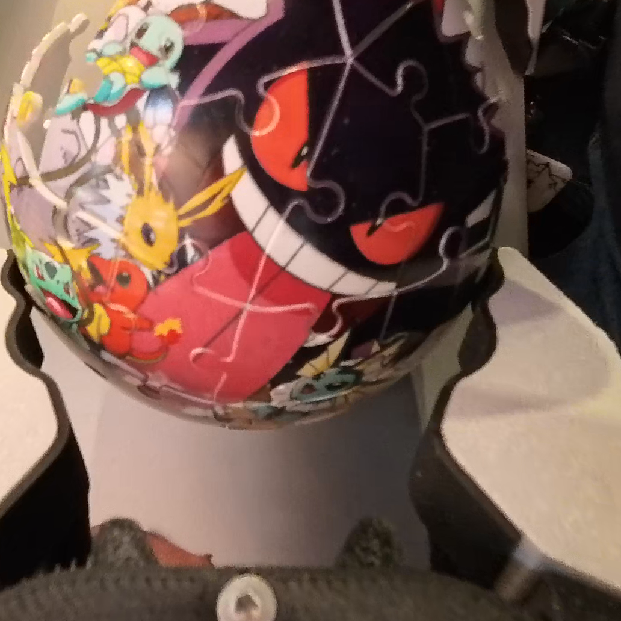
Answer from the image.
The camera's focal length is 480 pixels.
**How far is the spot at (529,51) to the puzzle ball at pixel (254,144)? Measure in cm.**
Approximately 16.1 cm.

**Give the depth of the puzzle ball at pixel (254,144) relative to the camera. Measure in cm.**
It's roughly 6.9 cm from the lens.

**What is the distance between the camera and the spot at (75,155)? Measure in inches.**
3.0 in.

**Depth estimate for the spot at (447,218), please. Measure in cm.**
Roughly 8.4 cm.

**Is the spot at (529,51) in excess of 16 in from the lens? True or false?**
false

